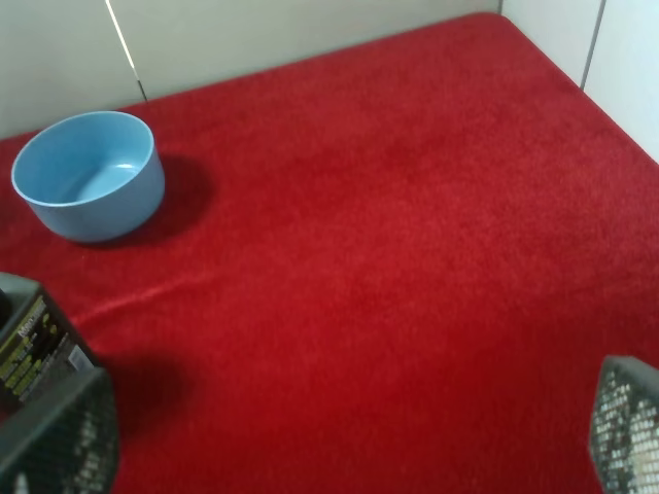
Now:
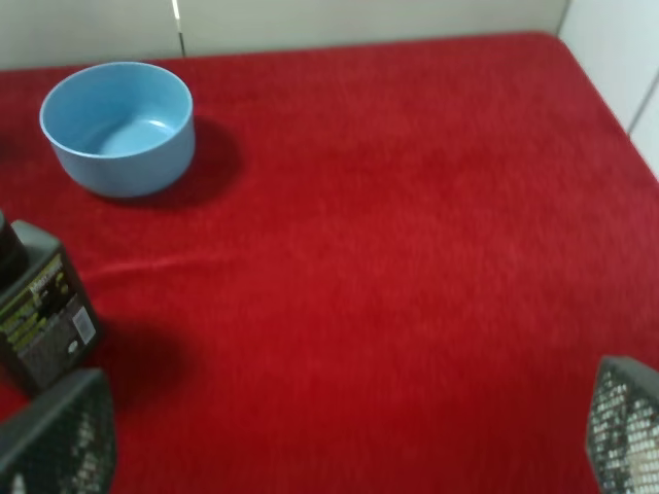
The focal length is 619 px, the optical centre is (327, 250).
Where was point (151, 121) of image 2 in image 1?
[120, 165]
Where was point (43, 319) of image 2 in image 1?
[38, 361]
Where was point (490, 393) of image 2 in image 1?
[484, 354]
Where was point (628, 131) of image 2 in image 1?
[581, 86]
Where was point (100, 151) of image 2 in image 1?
[74, 200]
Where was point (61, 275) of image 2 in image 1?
[47, 316]
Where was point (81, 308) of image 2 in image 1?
[75, 346]
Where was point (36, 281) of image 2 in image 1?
[23, 324]
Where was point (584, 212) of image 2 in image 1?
[549, 168]
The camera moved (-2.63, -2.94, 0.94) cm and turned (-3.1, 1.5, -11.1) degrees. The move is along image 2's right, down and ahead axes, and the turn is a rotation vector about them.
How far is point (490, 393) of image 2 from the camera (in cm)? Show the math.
Same point in image 1: (484, 354)
Lens distortion: small
Corrected for the turn = (484, 354) rotated by (3.1, -1.5, 11.1) degrees = (446, 346)
Parallax in y = 346 - 393 = -47 px
Pixels from centre = 346 - 250 = 96 px
Depth = (focal length * move down - pixels from centre * move ahead) / parallax = (619 * (-2.94) - 96 * 0.94) / (-47) = (-1819.86 - 90.24) / (-47) = -1910.1 / (-47) = 40.6 cm
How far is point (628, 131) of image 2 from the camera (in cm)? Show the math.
Same point in image 1: (581, 86)
Lens distortion: small
Corrected for the turn = (581, 86) rotated by (3.1, -1.5, 11.1) degrees = (596, 103)
Parallax in x = 596 - 628 = -32 px
Pixels from centre = 596 - 327 = 269 px
Depth = (focal length * move right - pixels from centre * move ahead) / parallax = (619 * (-2.63) - 269 * 0.94) / (-32) = (-1627.97 - 252.86) / (-32) = -1880.83 / (-32) = 58.8 cm
